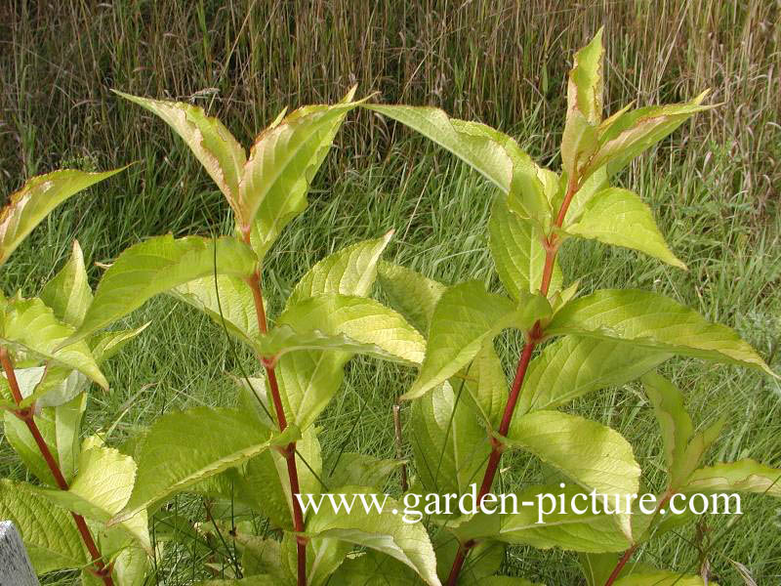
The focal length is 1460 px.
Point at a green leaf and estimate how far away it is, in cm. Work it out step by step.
Location: (161, 273)
Edges: (71, 340), (241, 242)
Apparent size = √((241 − 71)² + (340 − 242)²) = 196 px
True size ≈ 8.5 cm
Depth = focal length × true size / apparent size = 1460 × 8.5 / 196 = 63.3 cm
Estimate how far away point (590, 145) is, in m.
0.678
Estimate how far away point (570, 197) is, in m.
0.701
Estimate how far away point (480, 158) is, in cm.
68.4
